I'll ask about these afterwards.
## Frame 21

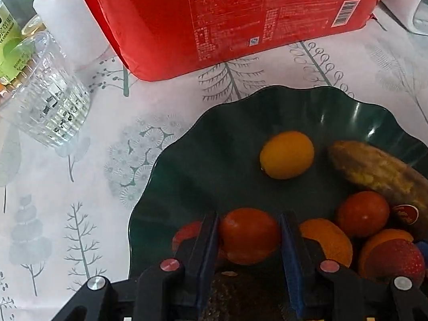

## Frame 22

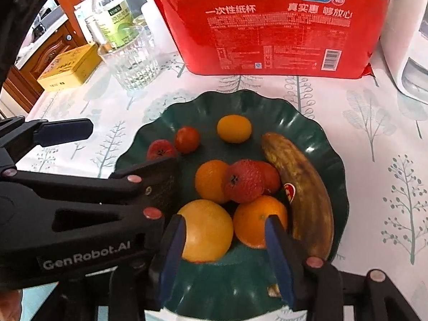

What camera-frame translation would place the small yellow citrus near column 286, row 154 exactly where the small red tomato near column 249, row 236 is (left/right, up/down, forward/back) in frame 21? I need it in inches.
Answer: Left: 0.9 inches, down: 1.4 inches and back: 1.9 inches.
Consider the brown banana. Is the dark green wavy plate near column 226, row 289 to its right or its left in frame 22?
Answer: Left.
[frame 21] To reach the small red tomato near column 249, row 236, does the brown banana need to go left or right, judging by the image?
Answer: Left.
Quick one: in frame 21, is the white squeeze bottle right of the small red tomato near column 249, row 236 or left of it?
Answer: Left.
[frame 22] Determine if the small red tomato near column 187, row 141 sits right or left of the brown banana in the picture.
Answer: Left.
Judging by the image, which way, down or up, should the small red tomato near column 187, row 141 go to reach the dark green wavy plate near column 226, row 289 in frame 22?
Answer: Down.
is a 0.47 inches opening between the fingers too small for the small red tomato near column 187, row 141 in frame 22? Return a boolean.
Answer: True
